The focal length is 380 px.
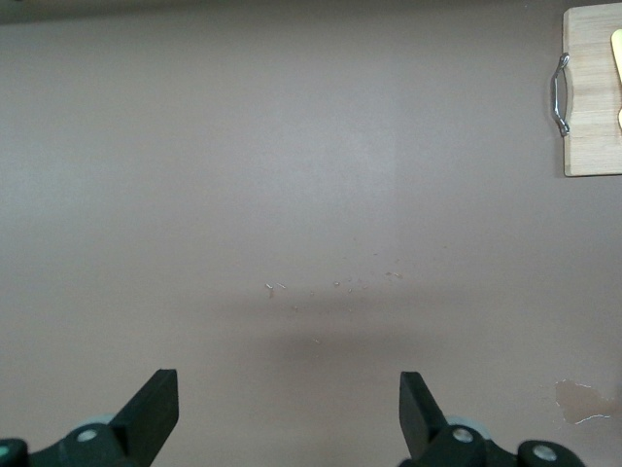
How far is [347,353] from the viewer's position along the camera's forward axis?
23.64 inches

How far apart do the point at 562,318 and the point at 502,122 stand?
0.314 meters

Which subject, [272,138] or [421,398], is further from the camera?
[272,138]

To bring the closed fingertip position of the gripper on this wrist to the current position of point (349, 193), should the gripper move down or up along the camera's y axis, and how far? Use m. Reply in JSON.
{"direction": "up", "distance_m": 0.131}

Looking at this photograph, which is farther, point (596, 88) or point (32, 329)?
point (32, 329)

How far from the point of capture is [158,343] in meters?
0.620

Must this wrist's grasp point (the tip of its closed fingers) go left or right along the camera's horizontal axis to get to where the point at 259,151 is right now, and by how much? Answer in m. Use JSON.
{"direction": "left", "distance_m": 0.074}

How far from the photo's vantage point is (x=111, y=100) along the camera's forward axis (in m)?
0.598

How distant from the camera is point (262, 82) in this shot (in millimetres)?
580

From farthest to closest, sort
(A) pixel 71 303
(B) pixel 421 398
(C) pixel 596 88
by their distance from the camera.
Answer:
(A) pixel 71 303 → (C) pixel 596 88 → (B) pixel 421 398

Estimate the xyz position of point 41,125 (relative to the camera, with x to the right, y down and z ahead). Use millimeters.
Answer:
(-445, -184, 608)

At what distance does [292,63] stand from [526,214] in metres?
0.425

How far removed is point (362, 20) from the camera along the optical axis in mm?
565

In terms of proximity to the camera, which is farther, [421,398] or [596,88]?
[596,88]

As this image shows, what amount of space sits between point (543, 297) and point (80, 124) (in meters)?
0.782

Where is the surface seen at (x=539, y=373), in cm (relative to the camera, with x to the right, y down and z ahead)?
(35.2, 21.1, 58.2)

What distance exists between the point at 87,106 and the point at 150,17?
17.2cm

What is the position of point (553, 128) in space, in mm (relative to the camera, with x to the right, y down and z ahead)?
(357, -162, 556)

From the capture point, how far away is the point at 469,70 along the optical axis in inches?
22.01

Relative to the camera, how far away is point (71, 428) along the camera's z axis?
0.640m

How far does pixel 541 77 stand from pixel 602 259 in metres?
0.288

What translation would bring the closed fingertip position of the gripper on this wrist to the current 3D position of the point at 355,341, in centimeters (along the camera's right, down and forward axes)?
(7.6, 10.2, 43.4)

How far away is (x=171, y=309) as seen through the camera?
615 mm

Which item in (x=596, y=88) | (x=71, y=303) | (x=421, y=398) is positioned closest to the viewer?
(x=421, y=398)

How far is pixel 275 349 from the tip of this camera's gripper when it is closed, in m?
0.462

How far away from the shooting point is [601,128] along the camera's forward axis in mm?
543

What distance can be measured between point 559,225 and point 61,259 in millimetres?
795
